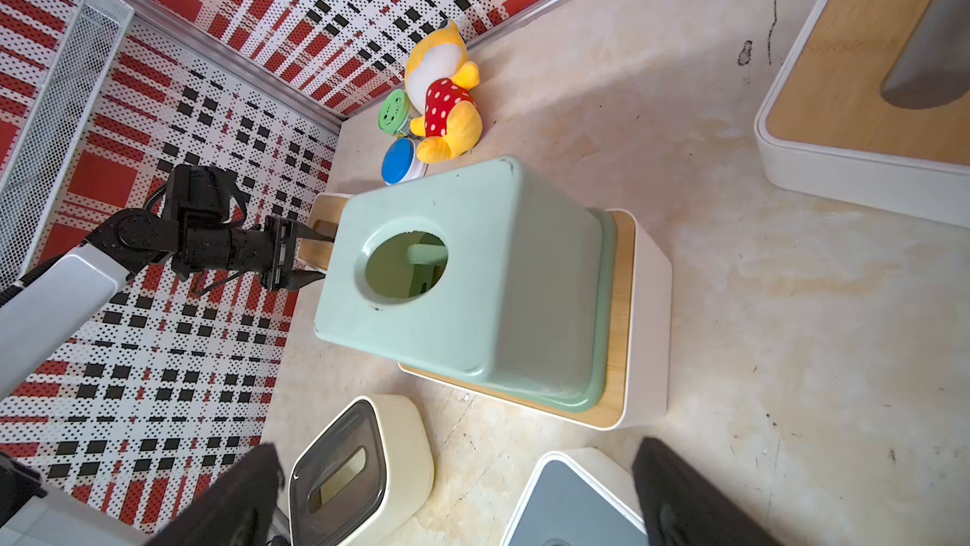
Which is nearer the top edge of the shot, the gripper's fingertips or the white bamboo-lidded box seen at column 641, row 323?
the white bamboo-lidded box seen at column 641, row 323
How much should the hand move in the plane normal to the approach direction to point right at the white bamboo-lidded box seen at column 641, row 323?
0.120 m right, 0.050 m down
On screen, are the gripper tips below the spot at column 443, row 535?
no
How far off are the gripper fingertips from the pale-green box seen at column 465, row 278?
0.098 m
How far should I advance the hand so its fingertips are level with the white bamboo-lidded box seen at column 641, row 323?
0.130 m
